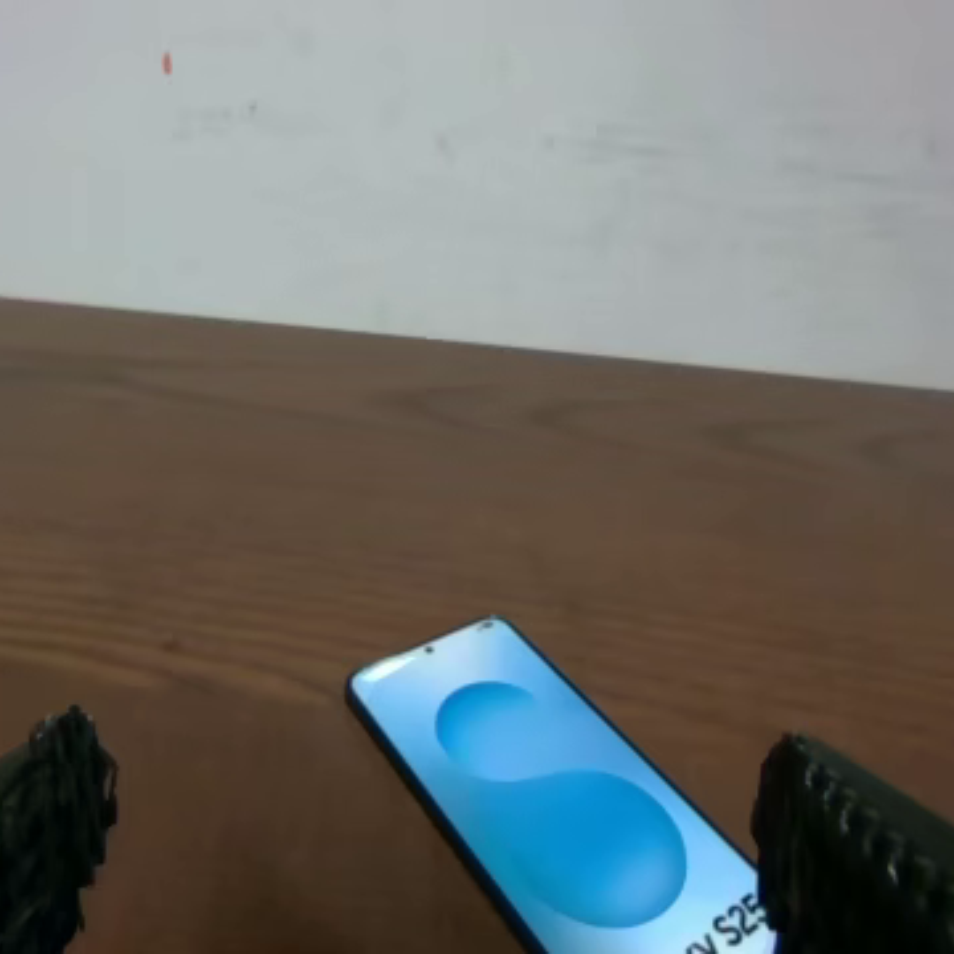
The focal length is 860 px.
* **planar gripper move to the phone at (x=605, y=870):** right: 5 centimetres and down: 15 centimetres
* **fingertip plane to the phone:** 11 centimetres
